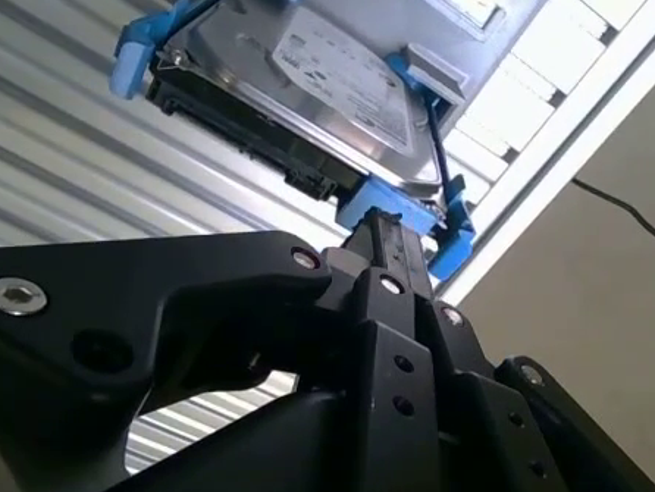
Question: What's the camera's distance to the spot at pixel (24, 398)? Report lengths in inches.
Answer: It's about 2.6 in away.

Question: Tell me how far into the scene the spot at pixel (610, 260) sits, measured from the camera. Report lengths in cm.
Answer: Roughly 128.4 cm.

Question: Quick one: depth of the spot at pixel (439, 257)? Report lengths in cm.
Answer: About 18.1 cm.

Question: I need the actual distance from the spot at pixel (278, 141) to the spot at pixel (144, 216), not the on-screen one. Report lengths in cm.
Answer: It's about 21.2 cm.

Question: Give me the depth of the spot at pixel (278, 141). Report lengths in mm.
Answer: About 176 mm.

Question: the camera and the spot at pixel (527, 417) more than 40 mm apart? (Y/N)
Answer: Y

